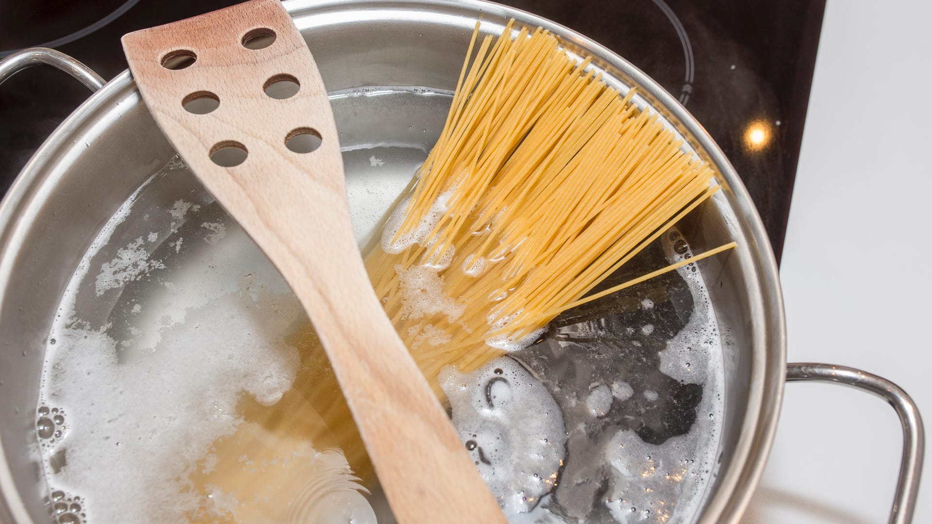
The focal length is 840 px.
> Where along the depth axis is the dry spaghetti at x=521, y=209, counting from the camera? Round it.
~28 centimeters
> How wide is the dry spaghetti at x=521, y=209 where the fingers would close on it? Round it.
~8 centimeters
